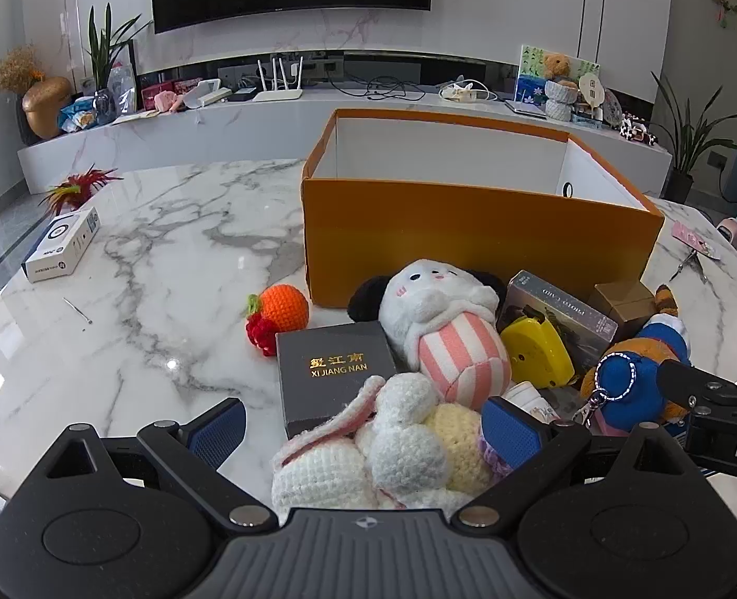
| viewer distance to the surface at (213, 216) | 45.7 centimetres. |
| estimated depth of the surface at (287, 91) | 144.6 centimetres. |
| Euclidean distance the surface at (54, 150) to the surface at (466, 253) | 223.3 centimetres. |
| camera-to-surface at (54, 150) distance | 146.0 centimetres. |
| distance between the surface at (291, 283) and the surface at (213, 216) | 18.2 centimetres. |
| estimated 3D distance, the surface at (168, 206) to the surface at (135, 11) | 164.6 centimetres. |
